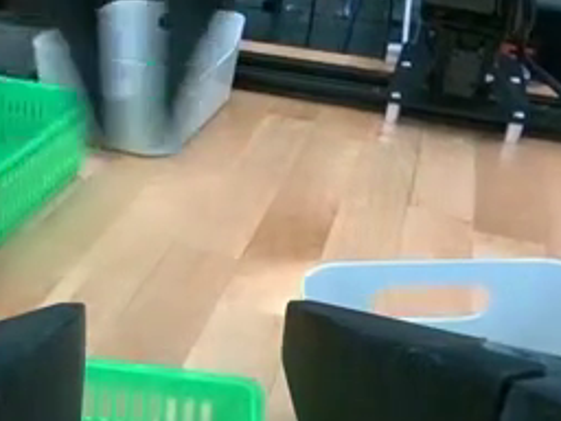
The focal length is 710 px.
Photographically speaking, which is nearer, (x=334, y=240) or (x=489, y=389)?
(x=489, y=389)

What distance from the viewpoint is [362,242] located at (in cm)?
51.1

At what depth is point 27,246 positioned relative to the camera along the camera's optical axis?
17.83 inches

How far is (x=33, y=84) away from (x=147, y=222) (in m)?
0.156

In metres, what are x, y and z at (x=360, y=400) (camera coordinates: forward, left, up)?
(0.087, -0.009, -0.022)

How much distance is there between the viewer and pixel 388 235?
52.4 centimetres

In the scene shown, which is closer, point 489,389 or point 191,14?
point 489,389

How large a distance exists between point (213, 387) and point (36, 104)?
0.358 metres

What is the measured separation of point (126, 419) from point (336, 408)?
207 millimetres

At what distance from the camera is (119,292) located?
425 mm

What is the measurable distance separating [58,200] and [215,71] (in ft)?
0.694

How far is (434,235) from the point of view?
0.531 meters

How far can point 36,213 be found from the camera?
0.487m

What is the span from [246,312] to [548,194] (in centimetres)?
29.9

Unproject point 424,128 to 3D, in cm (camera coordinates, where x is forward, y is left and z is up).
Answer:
(71.4, -12.9, 7.7)

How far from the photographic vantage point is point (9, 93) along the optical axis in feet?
1.800

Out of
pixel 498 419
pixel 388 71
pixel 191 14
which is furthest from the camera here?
pixel 388 71

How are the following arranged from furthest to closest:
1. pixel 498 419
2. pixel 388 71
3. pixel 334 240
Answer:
pixel 388 71, pixel 334 240, pixel 498 419

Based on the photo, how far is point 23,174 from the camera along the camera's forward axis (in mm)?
445

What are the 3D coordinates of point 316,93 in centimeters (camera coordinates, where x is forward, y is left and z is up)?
(75.2, -3.3, 11.9)

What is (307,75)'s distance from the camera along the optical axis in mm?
779

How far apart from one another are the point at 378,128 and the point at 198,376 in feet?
1.534
